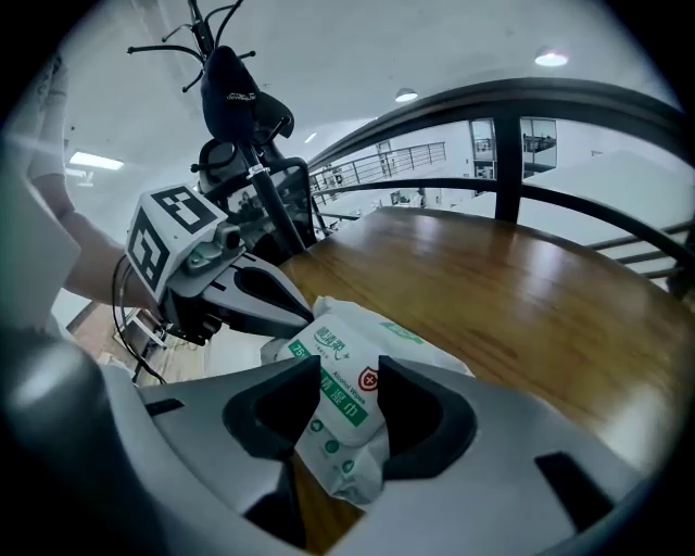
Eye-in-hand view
**Question:** Measured from the camera, is the spot at (389, 193) farther than the spot at (248, 228)?
A) Yes
B) No
**Answer:** A)

**Question:** The spot at (277, 198) nearer to the lens than the spot at (325, 226)?
A) Yes
B) No
**Answer:** A)

**Question:** Quick check: how far is the spot at (277, 198) from the spot at (287, 282)?
A) 211 millimeters
B) 322 millimeters
**Answer:** B)

**Question:** Depth comparison between the spot at (298, 129) and the spot at (477, 217): which is farther?
A) the spot at (477, 217)
B) the spot at (298, 129)
**Answer:** B)

**Question:** Where along the depth axis is the spot at (287, 282), counting from the camera?
A) 185 millimeters
B) 806 millimeters
C) 386 millimeters
D) 1682 millimeters
**Answer:** A)

**Question:** How far is the spot at (325, 226) from the spot at (248, 228)?
A) 1005 millimeters
B) 1898 millimeters
C) 532 millimeters
D) 282 millimeters
**Answer:** A)

